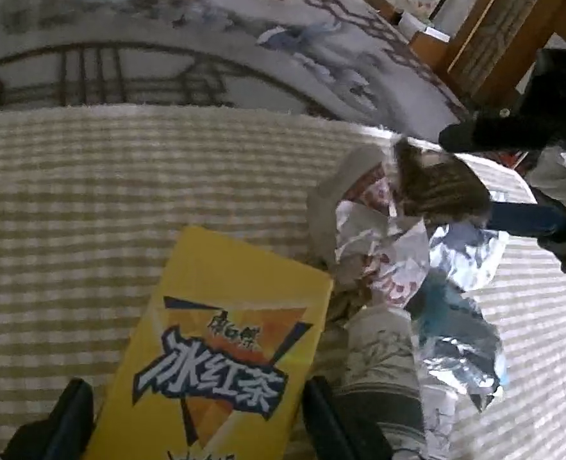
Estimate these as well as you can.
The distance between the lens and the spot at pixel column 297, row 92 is 33.0 cm.
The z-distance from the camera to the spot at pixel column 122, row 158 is 21.3 cm.
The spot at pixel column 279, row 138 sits 27.4 cm from the camera.
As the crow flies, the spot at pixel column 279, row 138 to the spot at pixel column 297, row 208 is 6.3 cm.
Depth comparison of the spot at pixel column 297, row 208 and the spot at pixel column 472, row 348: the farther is the spot at pixel column 297, row 208.
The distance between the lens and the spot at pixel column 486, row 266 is 22.9 cm.
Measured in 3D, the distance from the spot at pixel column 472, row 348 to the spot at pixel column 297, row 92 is 24.6 cm.
